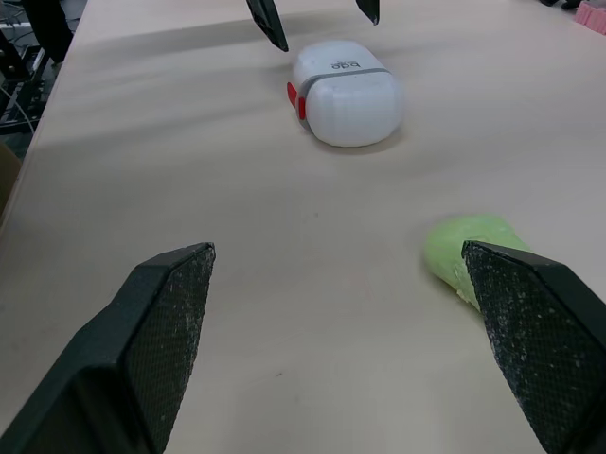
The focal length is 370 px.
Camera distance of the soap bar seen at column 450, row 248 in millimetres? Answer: 154 mm
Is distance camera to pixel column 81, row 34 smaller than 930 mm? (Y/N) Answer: Y
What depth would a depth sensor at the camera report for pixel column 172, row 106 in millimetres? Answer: 310 mm
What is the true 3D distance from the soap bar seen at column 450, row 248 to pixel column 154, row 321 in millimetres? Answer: 125 mm
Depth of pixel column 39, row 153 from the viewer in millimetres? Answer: 269 mm
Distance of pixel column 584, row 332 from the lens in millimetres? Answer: 60 mm
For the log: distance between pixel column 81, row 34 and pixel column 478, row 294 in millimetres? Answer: 547 mm
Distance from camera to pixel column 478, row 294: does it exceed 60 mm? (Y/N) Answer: Y
